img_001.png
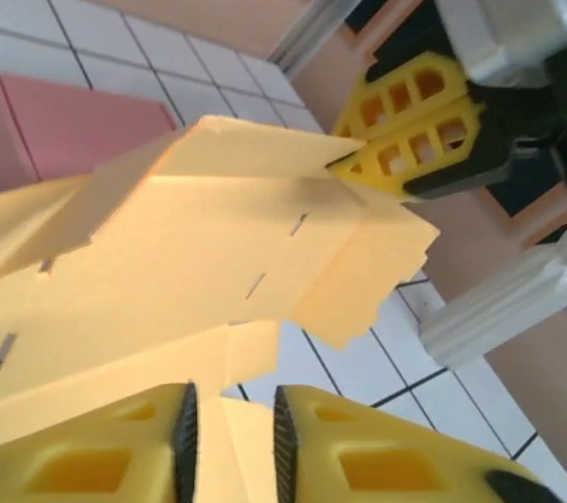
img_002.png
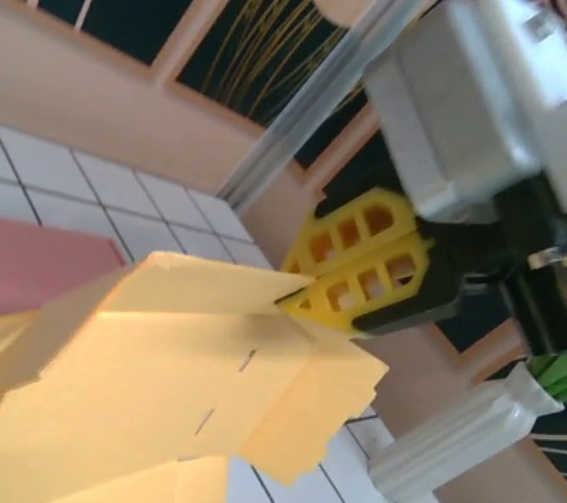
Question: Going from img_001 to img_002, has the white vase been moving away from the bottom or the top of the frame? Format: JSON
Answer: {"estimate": "the top"}

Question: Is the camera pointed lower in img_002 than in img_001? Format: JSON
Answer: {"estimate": "no"}

